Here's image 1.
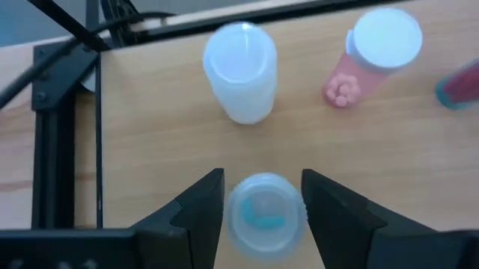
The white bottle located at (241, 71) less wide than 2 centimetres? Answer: no
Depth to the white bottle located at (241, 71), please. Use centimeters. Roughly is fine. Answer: 10 centimetres
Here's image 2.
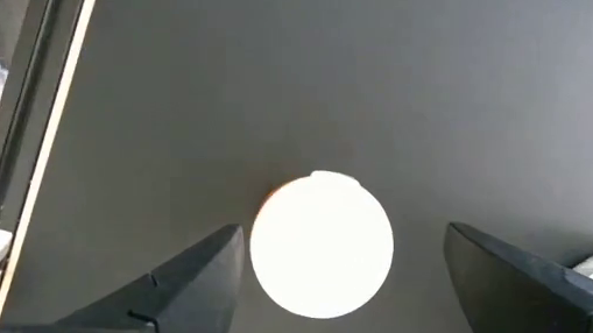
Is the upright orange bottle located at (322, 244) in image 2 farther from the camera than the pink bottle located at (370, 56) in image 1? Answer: yes
